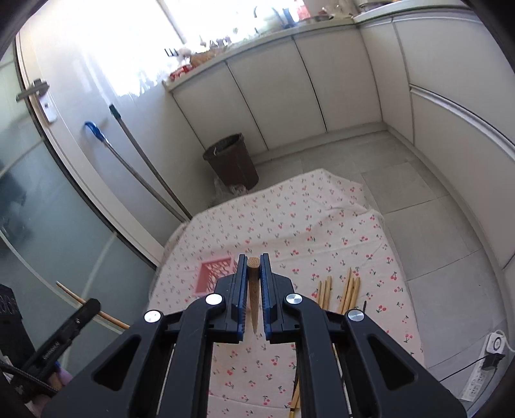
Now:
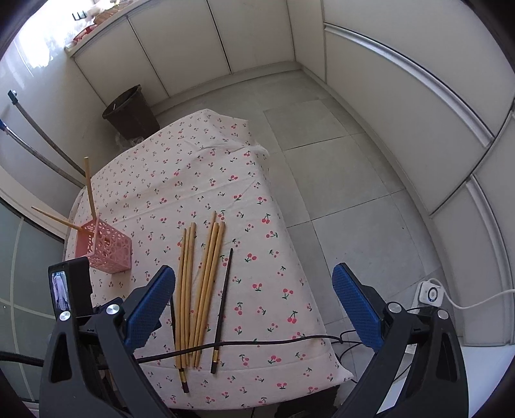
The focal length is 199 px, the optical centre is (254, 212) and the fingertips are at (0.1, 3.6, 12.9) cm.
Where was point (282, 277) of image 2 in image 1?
[405, 324]
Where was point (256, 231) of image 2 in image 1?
[386, 286]
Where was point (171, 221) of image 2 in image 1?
[304, 273]
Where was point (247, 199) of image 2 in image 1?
[377, 259]
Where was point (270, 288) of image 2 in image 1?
[395, 333]
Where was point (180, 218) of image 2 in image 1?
[314, 271]
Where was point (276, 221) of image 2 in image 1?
[401, 278]
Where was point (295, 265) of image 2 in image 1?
[414, 314]
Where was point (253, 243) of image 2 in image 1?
[384, 297]
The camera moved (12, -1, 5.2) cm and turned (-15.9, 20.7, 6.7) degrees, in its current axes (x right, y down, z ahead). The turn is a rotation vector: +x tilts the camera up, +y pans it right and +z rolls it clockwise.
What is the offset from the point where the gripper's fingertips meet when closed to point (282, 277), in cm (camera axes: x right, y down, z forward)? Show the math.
Same point in image 1: (405, 324)
Lens distortion: too large to triangulate
Depth ~ 26.4 cm
Right of the camera ~ 4.0 cm
Down from the camera ~ 9.1 cm
Offset = (right, down, depth) - fingertips = (4.0, 9.1, 26.4) - (0.1, 3.6, 12.9) = (3.9, 5.5, 13.5) cm
Between the fingers? no
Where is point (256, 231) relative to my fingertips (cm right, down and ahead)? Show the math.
Same point in image 1: (386, 286)
Lens distortion: too large to triangulate
Depth ~ 30.5 cm
Right of the camera = (x - centre x) * depth / focal length = (256 - 254) * 30.5 / 199 = 0.3 cm
Down from the camera = (y - centre y) * depth / focal length = (231 - 212) * 30.5 / 199 = 2.9 cm
Offset = (right, down, depth) - fingertips = (0.3, 2.9, 30.5) - (0.1, 3.6, 12.9) = (0.2, -0.7, 17.6) cm
Between the fingers? no
